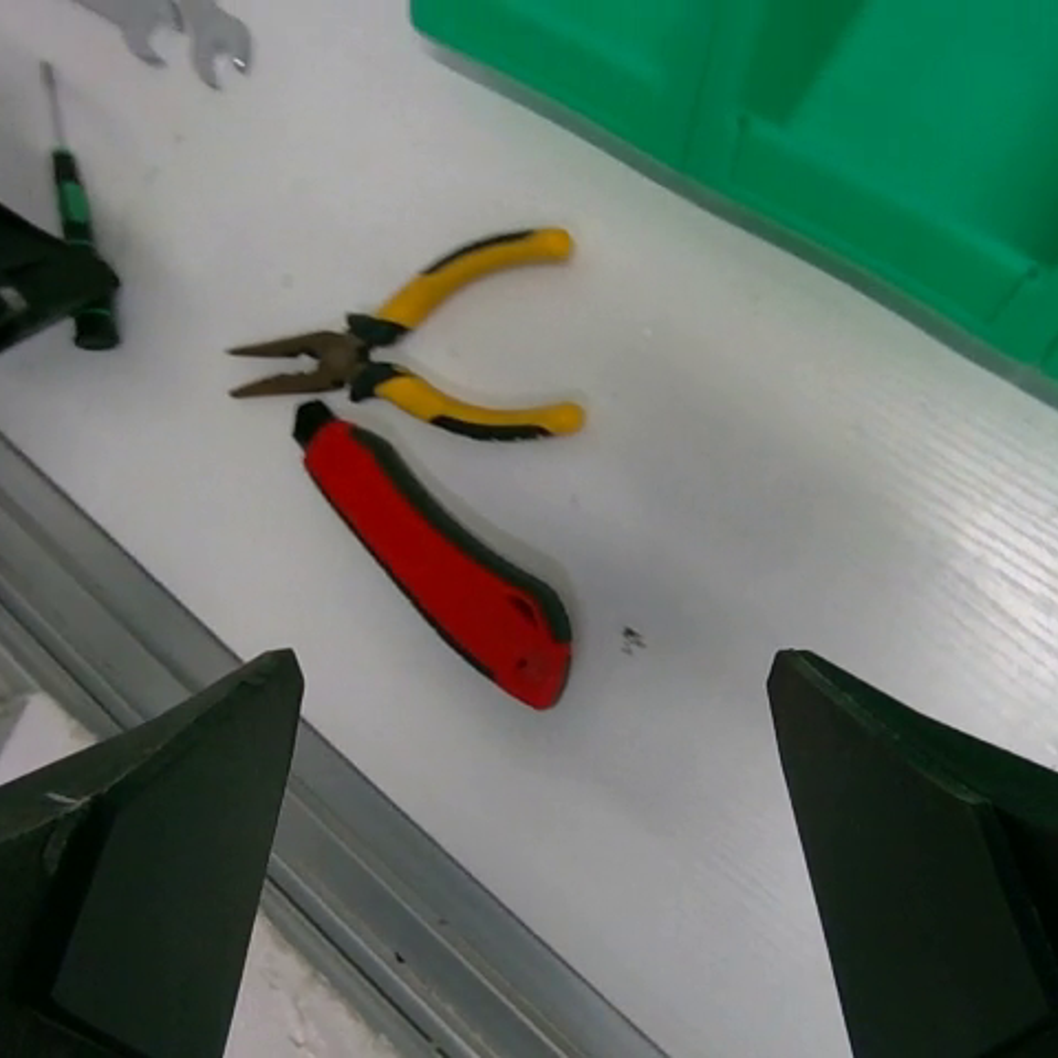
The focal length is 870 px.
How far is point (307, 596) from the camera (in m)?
0.36
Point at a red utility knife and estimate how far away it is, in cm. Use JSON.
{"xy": [505, 622], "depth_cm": 30.7}
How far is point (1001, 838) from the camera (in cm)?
7.6
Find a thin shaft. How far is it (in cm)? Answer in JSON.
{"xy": [45, 67], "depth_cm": 41.0}
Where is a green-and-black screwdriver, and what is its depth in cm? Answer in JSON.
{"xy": [95, 325], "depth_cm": 38.4}
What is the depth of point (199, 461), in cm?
37.9
